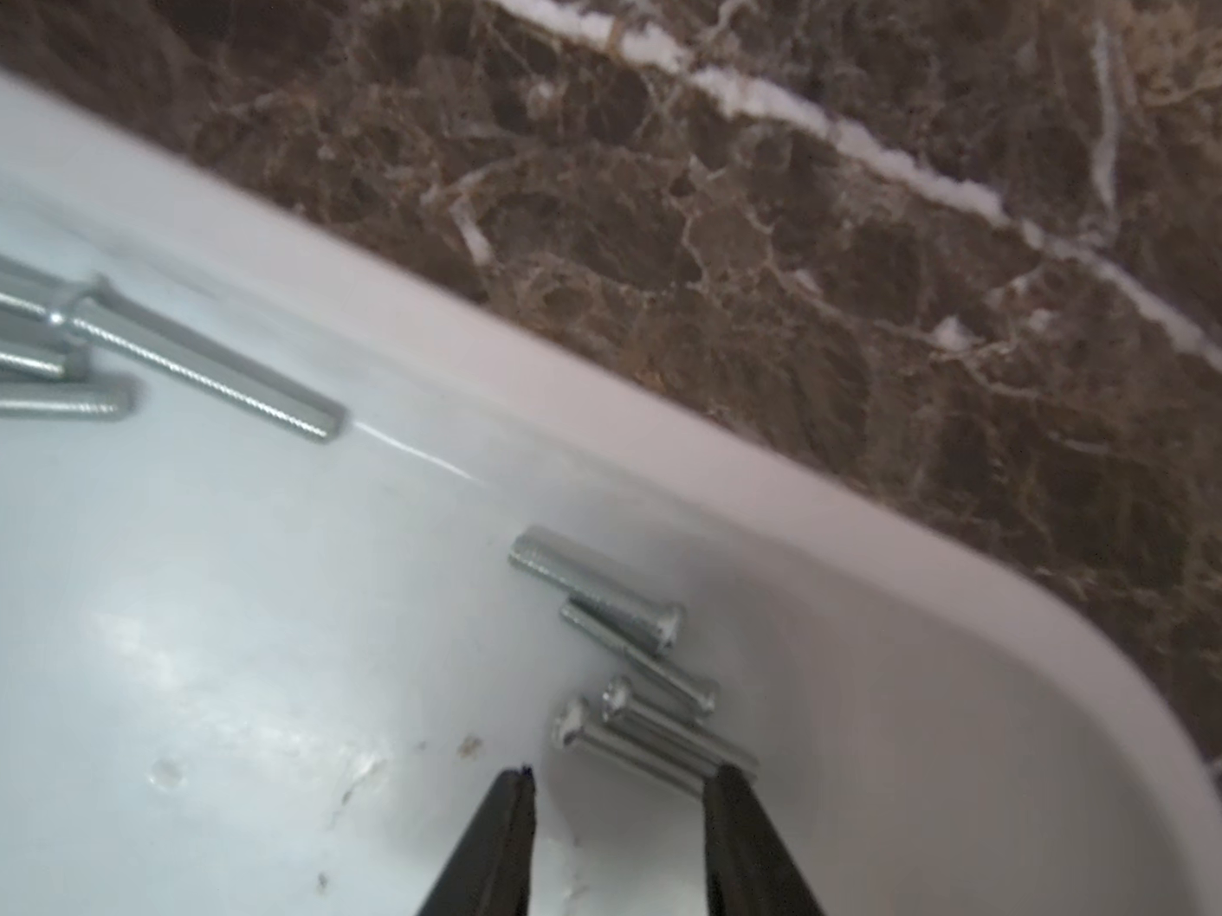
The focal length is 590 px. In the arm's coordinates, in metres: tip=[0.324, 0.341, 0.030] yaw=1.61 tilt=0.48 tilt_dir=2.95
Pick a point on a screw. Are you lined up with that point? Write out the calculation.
Screw: at (695, 689)
Where the gripper would land: (605, 765)
Gap right in the image ≈ 0.017 m
Gap up in the image ≈ 0.012 m
Image right, in the arm's axes = (cos(yaw), sin(yaw)) = (cos(1.61), sin(1.61)) = (-0.039, 0.999)
Image up, in the arm's axes = (-sin(yaw), cos(yaw)) = (-0.999, -0.039)
Move = gap right · image right + gap up · image up = 0.017 · (-0.039, 0.999) + 0.012 · (-0.999, -0.039) = (-0.013, 0.017) m
Target = tip + move = (0.324, 0.341) + (-0.013, 0.017) = (0.311, 0.358) m
Distance to move = √((-0.013)² + 0.017²) = 0.021 m
Lined up (within 0.02 m)? 0.021 ≥ 0.02, so no
